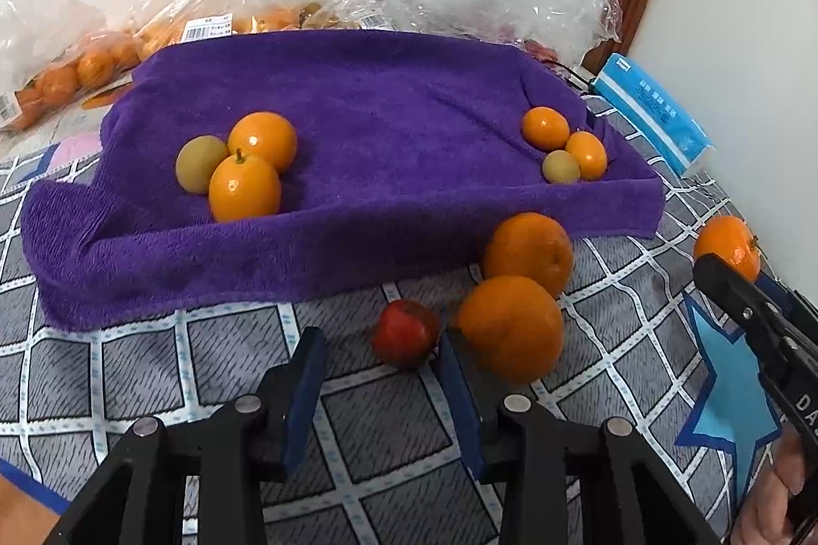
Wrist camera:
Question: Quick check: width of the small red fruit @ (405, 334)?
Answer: About 0.021 m.

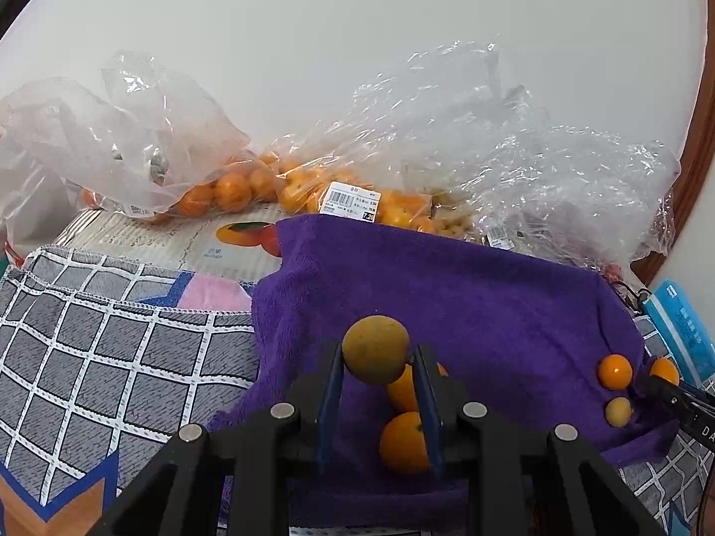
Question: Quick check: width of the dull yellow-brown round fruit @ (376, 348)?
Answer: About 0.024 m.

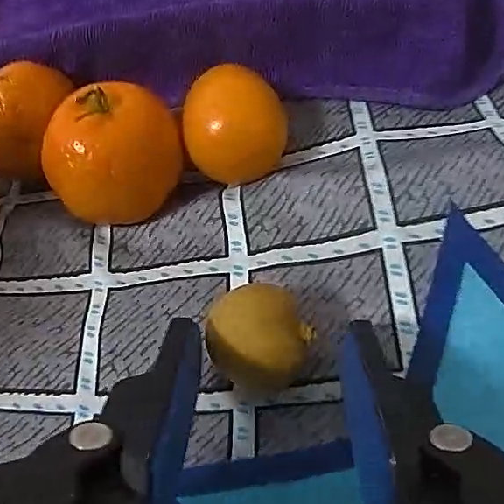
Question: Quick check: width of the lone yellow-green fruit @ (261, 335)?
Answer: About 0.023 m.

